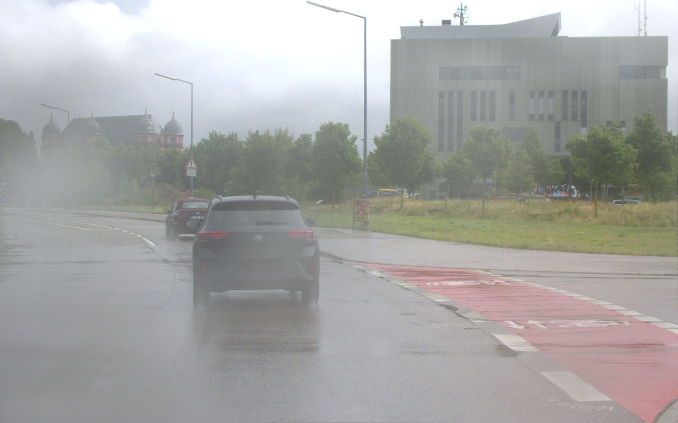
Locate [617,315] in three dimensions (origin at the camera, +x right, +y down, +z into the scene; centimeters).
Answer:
(353, 135, 1521)

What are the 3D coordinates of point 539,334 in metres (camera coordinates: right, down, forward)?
(2.20, 1.38, 13.16)

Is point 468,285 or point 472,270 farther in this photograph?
point 472,270

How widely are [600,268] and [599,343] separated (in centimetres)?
1253

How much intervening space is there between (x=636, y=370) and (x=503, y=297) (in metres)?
7.48

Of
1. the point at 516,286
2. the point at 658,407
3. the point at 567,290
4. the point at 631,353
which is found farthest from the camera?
the point at 516,286

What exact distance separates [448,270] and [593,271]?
3.00 metres

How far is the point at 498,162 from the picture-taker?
70618 mm

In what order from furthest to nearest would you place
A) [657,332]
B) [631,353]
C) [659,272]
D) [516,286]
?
[659,272], [516,286], [657,332], [631,353]

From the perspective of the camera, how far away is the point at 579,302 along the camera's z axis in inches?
670

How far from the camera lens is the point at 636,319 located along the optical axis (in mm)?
14533

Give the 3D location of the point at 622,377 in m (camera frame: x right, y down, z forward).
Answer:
(2.38, 1.41, 10.08)

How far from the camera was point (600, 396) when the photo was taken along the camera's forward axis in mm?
9126

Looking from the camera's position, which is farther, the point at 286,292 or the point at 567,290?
the point at 567,290

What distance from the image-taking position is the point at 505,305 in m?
16.7

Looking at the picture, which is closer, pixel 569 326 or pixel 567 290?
pixel 569 326

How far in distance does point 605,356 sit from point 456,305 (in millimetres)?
5683

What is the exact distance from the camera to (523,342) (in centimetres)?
1260

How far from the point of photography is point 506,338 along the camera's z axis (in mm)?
12808

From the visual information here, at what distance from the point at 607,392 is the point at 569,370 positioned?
1.01 meters

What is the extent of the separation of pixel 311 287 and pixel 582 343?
460 cm

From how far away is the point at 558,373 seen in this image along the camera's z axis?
10.5m

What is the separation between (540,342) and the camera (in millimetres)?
12467
